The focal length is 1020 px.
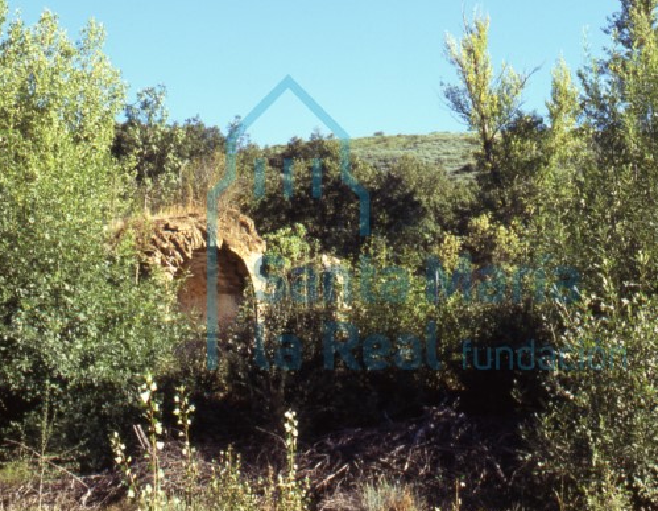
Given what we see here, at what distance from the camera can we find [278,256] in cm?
1604

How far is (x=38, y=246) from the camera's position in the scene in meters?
11.5

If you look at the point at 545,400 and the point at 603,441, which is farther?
the point at 545,400

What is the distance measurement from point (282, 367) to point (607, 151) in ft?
13.2

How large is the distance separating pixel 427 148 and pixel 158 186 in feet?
102

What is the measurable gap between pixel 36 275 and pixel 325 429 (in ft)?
11.6

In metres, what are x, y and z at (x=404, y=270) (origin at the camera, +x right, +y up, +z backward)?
(0.83, -0.16, -11.25)

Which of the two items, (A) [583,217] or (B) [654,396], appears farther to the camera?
(A) [583,217]

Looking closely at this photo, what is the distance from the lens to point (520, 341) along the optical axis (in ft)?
33.1

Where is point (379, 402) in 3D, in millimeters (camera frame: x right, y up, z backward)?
(515, -1484, -10447)

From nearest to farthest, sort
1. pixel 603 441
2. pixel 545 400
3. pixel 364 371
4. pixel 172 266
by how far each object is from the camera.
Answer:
pixel 603 441
pixel 545 400
pixel 364 371
pixel 172 266

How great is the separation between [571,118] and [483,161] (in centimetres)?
249

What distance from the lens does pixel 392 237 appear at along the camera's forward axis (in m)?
27.1

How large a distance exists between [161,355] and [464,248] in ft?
38.5

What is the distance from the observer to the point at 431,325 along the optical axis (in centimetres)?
1073

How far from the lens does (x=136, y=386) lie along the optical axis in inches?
424

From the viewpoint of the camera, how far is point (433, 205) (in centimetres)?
2871

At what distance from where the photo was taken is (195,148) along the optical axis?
97.0 ft

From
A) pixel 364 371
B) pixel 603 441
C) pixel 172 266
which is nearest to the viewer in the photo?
pixel 603 441

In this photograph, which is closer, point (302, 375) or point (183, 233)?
point (302, 375)

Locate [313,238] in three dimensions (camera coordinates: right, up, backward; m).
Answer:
(-0.38, 0.44, -25.97)

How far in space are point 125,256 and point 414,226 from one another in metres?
15.2

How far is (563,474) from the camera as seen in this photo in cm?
764
